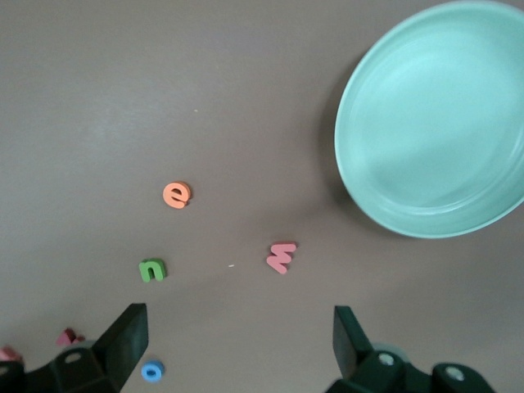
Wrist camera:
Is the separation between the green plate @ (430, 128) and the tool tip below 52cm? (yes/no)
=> yes
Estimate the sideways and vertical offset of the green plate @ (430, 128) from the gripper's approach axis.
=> 16.6cm right, then 10.8cm up
